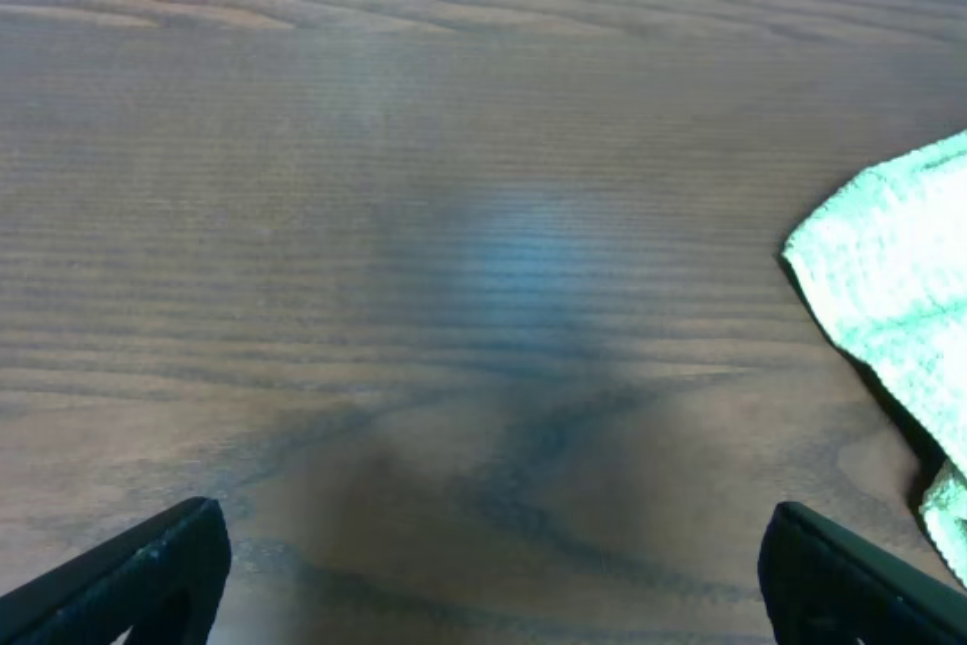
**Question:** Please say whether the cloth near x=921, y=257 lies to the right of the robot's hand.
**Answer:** Yes

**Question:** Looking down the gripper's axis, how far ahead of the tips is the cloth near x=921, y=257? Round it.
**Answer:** I'd say 0.15 m.

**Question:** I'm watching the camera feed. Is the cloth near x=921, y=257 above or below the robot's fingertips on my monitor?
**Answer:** The cloth near x=921, y=257 appears above the robot's fingertips in the image.

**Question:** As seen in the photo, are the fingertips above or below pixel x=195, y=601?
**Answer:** In the photo, the fingertips are above pixel x=195, y=601.

